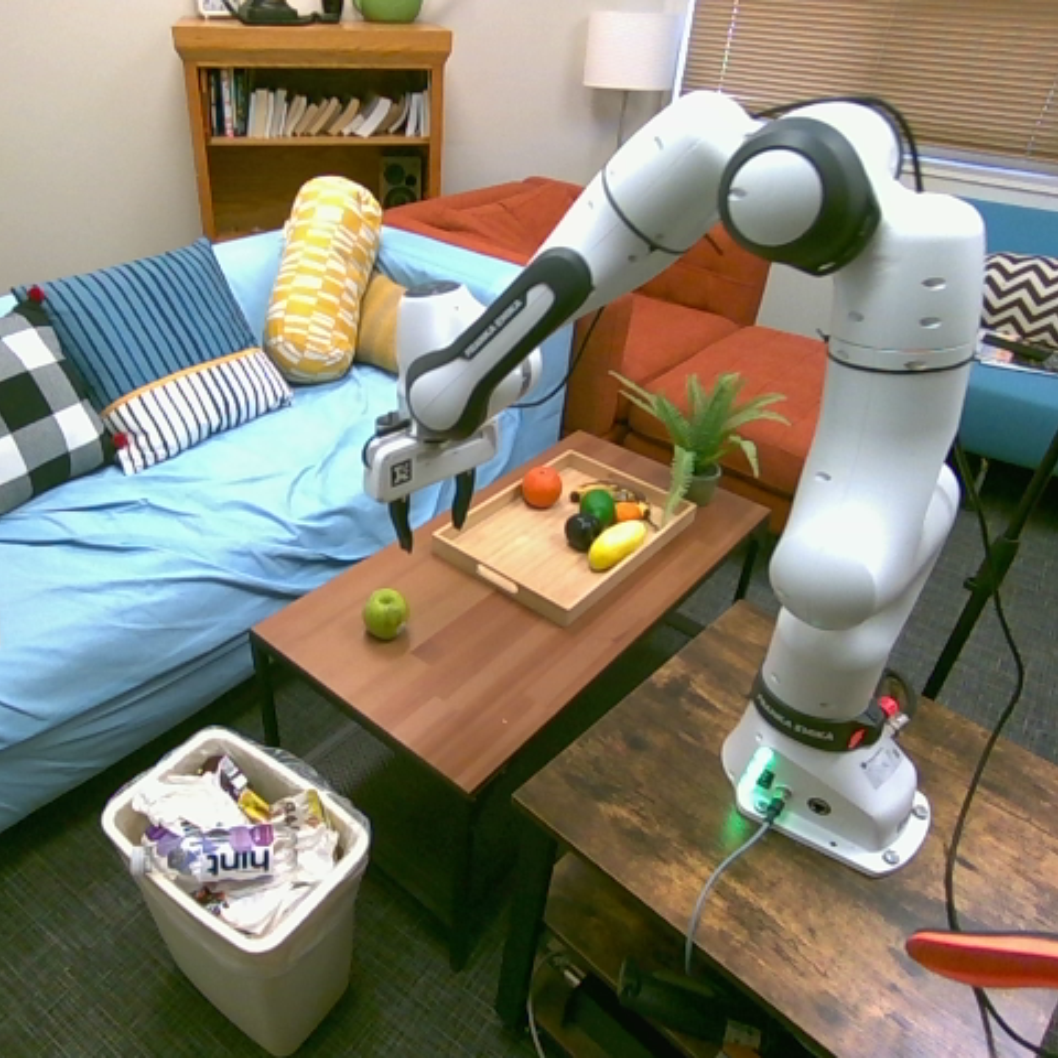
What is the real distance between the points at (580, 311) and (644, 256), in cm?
7.6
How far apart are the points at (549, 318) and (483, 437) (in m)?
0.338
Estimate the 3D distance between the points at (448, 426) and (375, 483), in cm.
18.0
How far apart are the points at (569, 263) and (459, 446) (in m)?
0.368
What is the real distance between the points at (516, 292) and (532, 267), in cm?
2.7
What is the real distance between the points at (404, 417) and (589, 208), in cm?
36.2
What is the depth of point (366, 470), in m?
1.090
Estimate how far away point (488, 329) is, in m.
0.866
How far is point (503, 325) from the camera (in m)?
0.857
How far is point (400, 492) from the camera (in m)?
1.111
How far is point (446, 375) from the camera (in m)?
0.909
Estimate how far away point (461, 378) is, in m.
0.902
